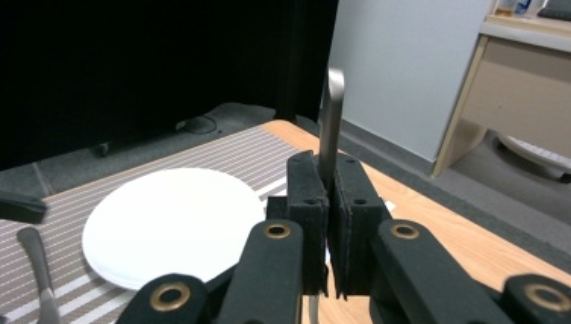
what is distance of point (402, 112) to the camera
158.5 cm.

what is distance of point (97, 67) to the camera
127.5 cm.

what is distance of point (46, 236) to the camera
37.9 cm.

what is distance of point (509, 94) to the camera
124.8 cm.

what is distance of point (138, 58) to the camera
135.4 cm.

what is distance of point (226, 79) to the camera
165.9 cm.

